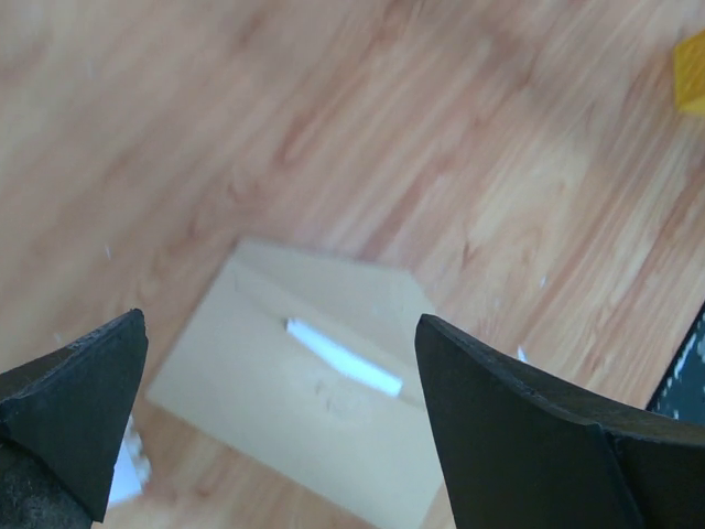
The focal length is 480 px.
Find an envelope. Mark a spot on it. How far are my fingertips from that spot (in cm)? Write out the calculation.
Where the fingertips would meet: at (280, 325), depth: about 14.9 cm
Envelope: at (316, 408), depth: about 33.6 cm
Ahead = object depth - fingertip depth = 33.6 - 14.9 = 18.7 cm
Right of the fingertips: about 2.4 cm
Down from the fingertips: about 8.1 cm
Total distance = sqrt(ahead^2 + right^2 + down^2) = sqrt(18.7^2 + 2.4^2 + 8.1^2) = 20.5 cm
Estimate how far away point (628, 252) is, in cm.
40.5
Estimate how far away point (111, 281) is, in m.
0.317
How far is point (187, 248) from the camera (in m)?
0.329
